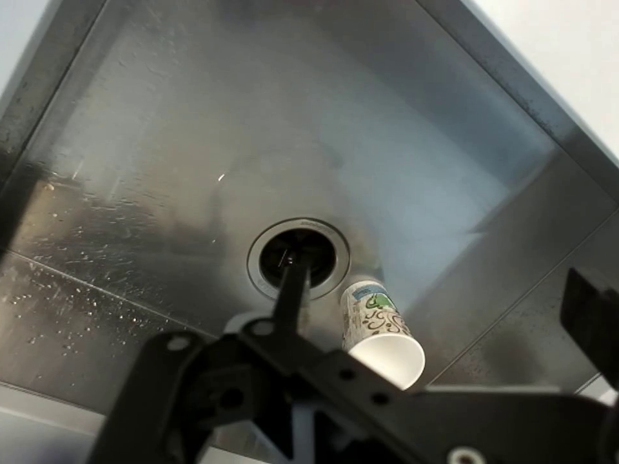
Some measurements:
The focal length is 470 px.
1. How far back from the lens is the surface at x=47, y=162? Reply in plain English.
It's roughly 459 mm from the lens.
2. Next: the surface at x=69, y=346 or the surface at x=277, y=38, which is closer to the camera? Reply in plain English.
The surface at x=277, y=38 is nearer the lens.
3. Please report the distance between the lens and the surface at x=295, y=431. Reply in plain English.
It's 99 mm away.
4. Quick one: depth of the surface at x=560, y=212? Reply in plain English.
Around 567 mm.
